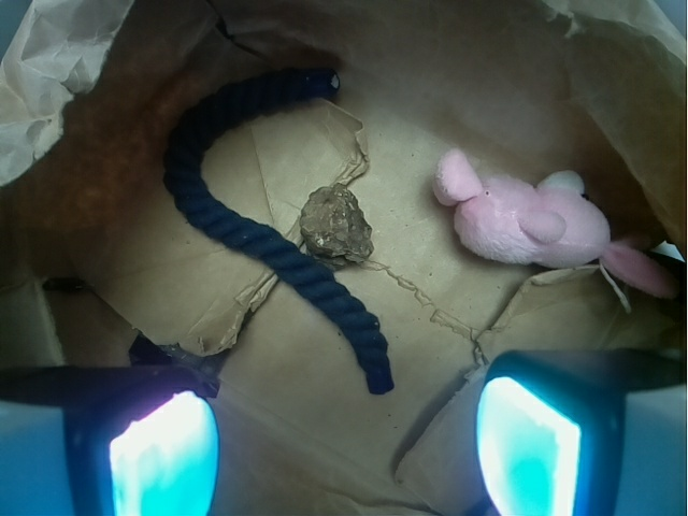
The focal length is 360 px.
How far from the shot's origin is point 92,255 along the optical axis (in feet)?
0.63

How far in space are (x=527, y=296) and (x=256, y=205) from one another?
13.7 cm

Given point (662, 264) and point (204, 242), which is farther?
point (204, 242)

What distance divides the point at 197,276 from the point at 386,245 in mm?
98

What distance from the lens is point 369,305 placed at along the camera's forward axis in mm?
172

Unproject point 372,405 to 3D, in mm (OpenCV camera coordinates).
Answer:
(22, 69, 170)

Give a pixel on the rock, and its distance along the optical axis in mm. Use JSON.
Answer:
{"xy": [335, 224], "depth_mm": 155}

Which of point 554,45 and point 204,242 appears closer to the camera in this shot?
point 554,45

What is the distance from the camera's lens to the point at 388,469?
6.63 inches

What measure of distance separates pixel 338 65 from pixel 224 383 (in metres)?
0.17

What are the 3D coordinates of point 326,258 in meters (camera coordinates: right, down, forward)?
(0.000, -0.002, 0.168)

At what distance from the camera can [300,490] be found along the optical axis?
17.3cm

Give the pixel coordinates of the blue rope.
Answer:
(253, 242)

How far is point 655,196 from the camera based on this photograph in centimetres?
11.4

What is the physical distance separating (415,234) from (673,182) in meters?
0.10

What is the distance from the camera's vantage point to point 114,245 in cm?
19.0

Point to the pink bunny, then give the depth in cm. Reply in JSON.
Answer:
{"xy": [526, 220], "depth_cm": 13.3}

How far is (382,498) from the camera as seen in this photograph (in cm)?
16.8

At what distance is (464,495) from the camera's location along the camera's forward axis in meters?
0.16

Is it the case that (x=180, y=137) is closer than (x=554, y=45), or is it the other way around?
(x=554, y=45)
